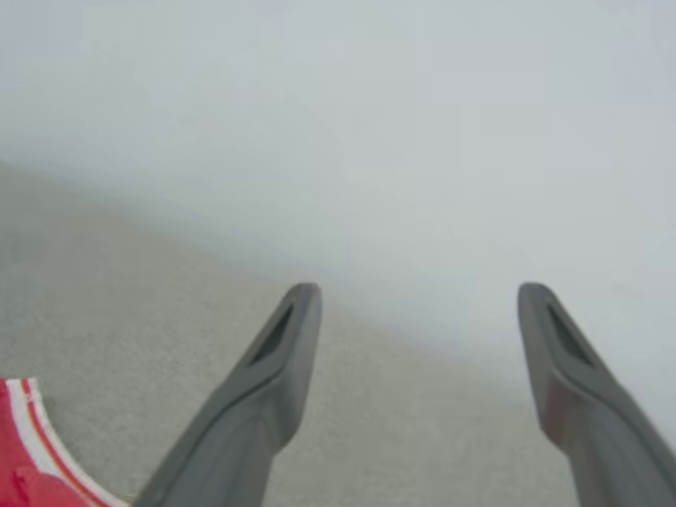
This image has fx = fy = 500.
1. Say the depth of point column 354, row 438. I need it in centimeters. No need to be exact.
34 cm
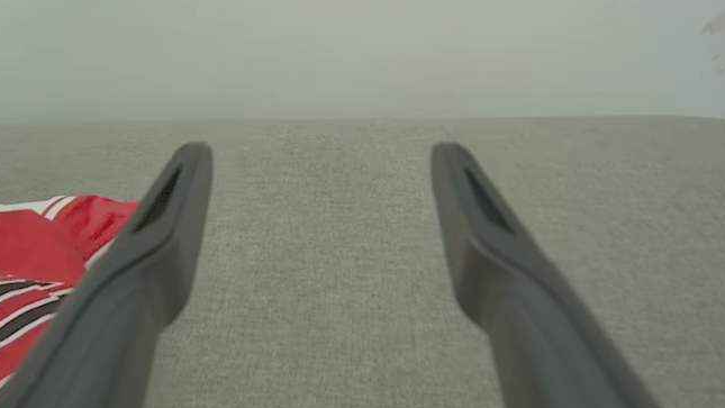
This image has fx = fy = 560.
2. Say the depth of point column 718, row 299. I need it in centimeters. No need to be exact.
28 cm
